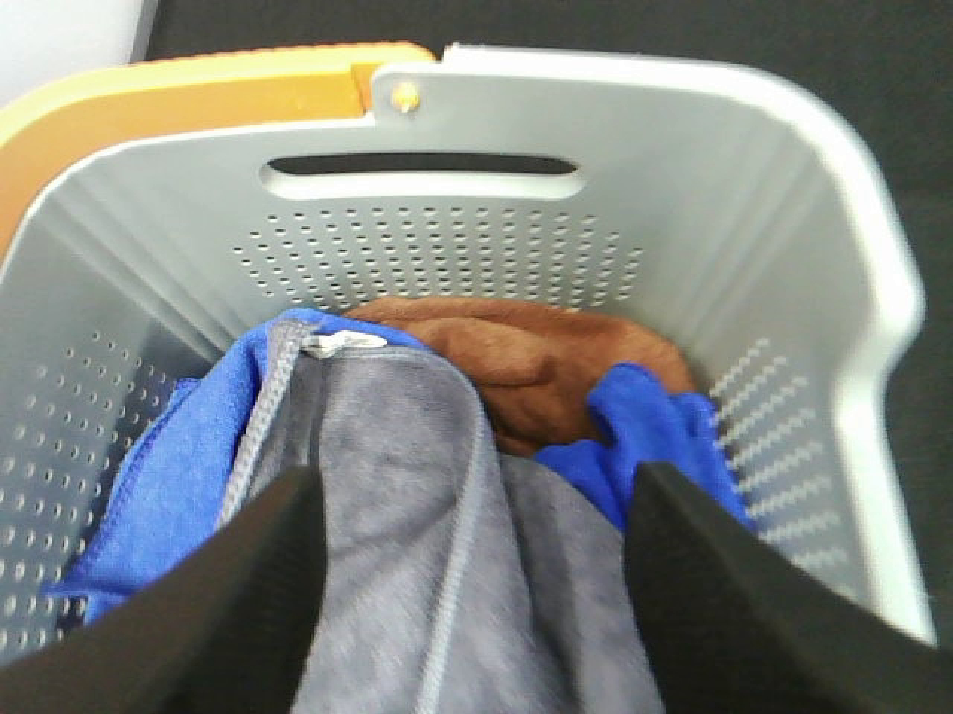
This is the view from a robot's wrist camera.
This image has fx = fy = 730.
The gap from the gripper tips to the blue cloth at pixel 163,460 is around 18.2cm.
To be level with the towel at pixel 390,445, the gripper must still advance 13.7cm.
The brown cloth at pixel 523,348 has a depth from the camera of 30.4cm.
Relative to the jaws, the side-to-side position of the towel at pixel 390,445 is 2.9cm to the left.
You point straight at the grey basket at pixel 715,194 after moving 7.8cm to the right and 2.8cm up.
